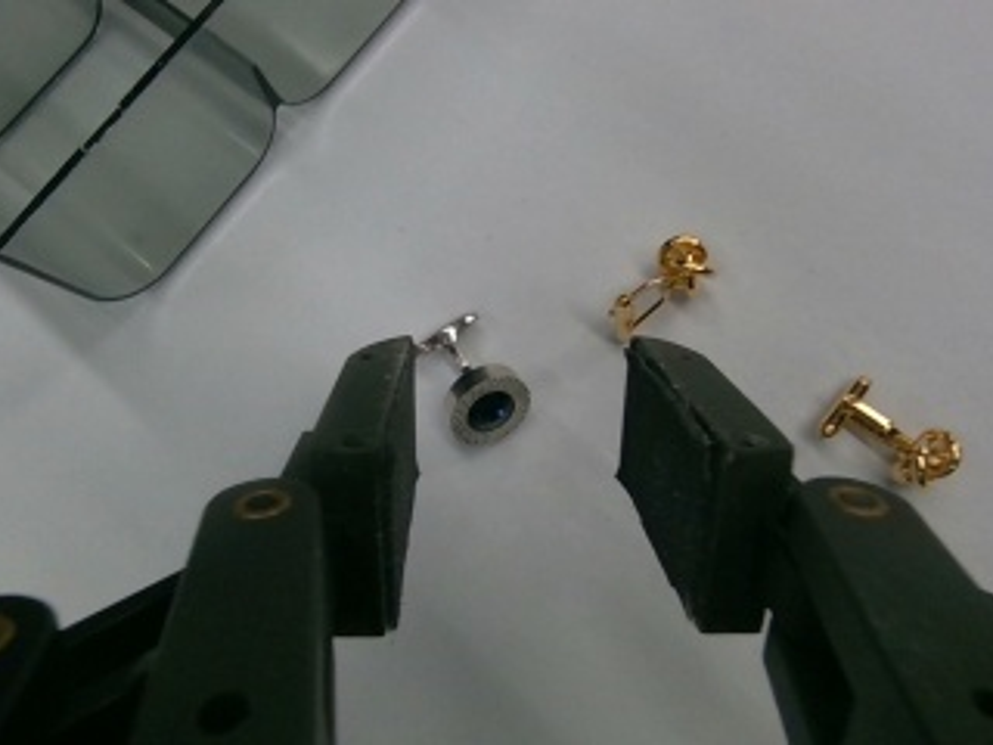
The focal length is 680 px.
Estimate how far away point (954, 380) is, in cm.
14.6
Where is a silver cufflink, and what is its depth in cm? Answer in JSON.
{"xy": [485, 395], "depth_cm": 14.6}
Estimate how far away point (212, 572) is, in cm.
6.0
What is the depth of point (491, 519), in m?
0.148
